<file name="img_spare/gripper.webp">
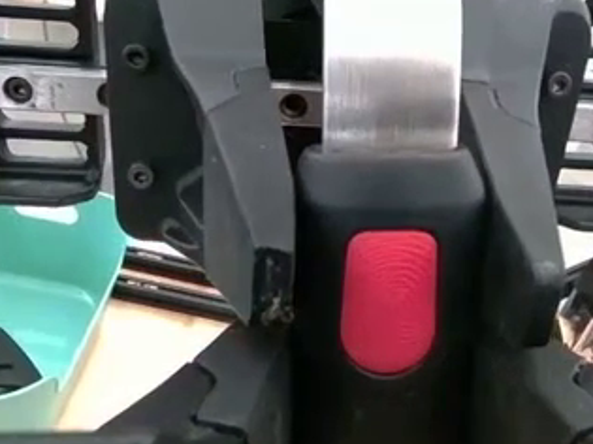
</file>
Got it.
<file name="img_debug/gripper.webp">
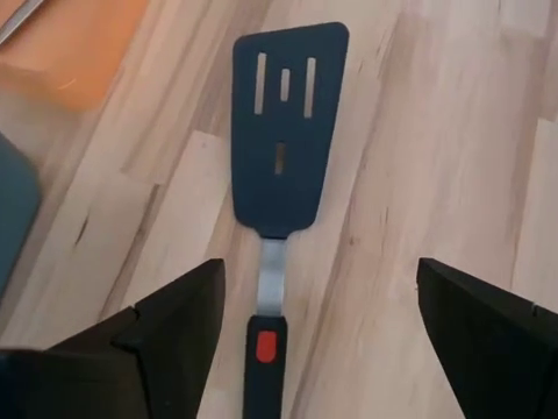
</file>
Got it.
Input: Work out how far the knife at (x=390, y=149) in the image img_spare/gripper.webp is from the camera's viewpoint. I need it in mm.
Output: Approximately 78 mm.
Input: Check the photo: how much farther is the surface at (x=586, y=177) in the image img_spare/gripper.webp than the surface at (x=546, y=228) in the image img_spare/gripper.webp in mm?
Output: Approximately 86 mm.
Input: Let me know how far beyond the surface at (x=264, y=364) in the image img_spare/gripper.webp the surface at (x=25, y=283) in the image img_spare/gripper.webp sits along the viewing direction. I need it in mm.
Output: Approximately 562 mm.
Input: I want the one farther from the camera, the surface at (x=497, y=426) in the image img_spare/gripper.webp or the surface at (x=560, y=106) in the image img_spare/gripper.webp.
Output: The surface at (x=560, y=106) in the image img_spare/gripper.webp.
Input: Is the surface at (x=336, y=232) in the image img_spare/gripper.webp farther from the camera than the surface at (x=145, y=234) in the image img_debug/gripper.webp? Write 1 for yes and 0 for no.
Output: 0
